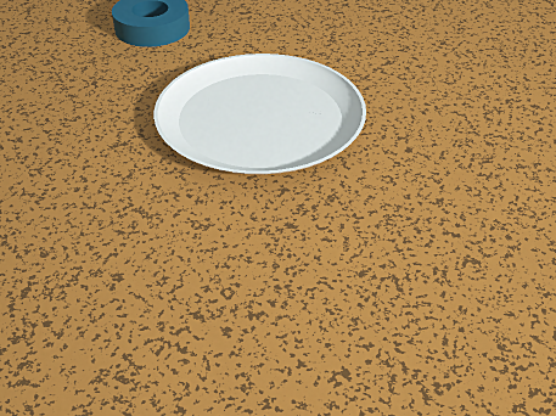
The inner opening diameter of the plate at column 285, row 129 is 152mm.
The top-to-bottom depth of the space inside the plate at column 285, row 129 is 9mm.
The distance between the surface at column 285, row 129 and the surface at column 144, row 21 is 183mm.
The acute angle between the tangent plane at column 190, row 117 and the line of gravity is 90 degrees.
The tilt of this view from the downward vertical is 48 degrees.
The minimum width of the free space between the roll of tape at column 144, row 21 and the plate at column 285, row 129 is 64mm.
